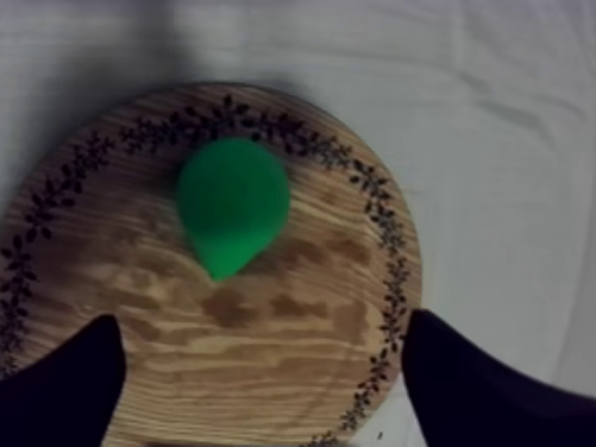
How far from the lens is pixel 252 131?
0.895ft

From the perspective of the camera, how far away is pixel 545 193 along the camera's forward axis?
0.382 meters

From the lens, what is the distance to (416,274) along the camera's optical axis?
33.7 centimetres

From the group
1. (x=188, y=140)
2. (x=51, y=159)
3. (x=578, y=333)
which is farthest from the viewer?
(x=578, y=333)

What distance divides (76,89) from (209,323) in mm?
169

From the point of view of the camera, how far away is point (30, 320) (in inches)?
9.64

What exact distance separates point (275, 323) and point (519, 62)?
288mm

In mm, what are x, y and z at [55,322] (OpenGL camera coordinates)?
(-150, -62, -254)

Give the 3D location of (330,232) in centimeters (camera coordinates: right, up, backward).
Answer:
(2.1, -0.6, -31.0)

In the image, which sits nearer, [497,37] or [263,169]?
[263,169]

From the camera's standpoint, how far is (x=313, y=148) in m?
0.289

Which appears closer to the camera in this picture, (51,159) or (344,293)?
(51,159)

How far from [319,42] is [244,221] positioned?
0.131 meters

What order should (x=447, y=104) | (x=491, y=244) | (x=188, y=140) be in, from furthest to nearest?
(x=491, y=244) > (x=447, y=104) > (x=188, y=140)

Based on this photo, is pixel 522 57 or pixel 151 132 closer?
pixel 151 132

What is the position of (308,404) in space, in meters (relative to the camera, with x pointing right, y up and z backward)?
(0.009, -0.138, -0.333)

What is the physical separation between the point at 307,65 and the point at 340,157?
0.063 m

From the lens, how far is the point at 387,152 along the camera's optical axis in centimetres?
31.5

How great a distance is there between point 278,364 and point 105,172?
0.177 m

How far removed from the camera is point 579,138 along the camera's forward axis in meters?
0.386

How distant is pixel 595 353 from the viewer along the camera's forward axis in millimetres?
418

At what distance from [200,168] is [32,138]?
0.103 metres

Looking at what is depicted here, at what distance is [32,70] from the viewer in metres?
0.220
